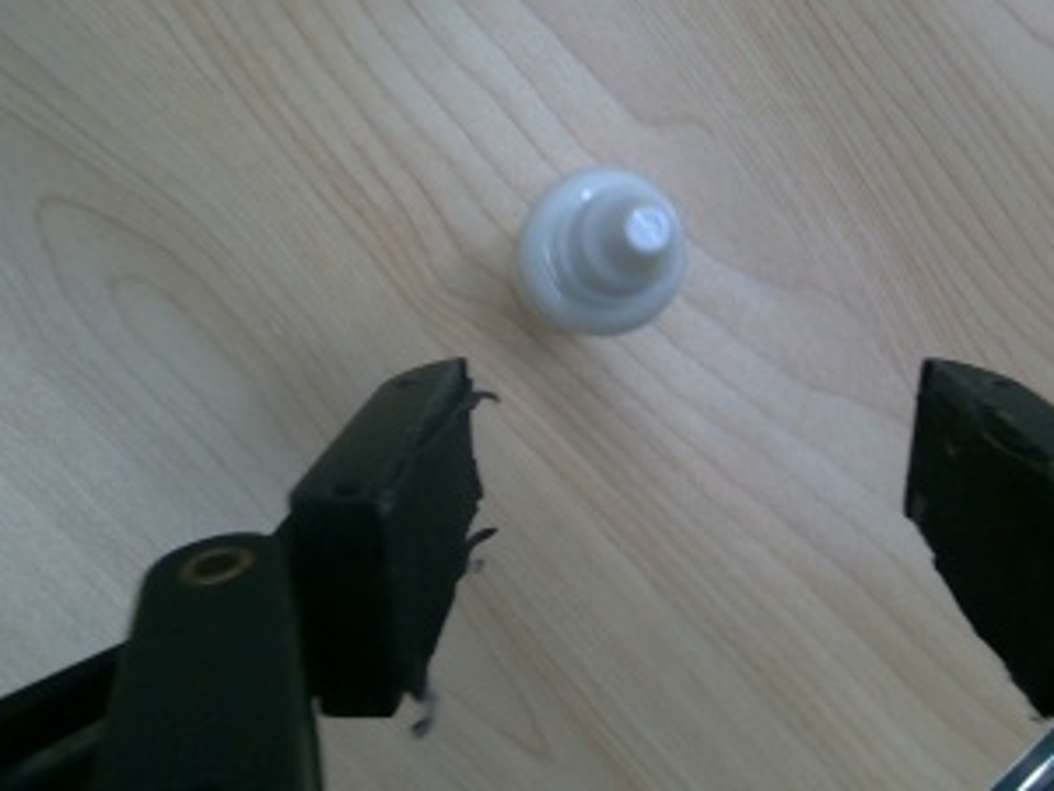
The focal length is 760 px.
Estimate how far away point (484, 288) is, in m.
0.180
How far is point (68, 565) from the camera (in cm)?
16.9
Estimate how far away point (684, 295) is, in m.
0.189
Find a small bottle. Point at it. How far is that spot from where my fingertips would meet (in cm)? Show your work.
Where the fingertips would meet: pixel (692, 414), depth ≈ 11.2 cm
Small bottle: pixel (576, 232), depth ≈ 12.5 cm
Forward = object depth − fingertip depth = 12.5 − 11.2 = 1.3 cm
Right of the fingertips ≈ -1.8 cm
Down from the fingertips ≈ -2.9 cm
Straight-line distance = √(forward² + right² + down²) = √(1.3² + (-1.8)² + (-2.9)²) = 3.7 cm
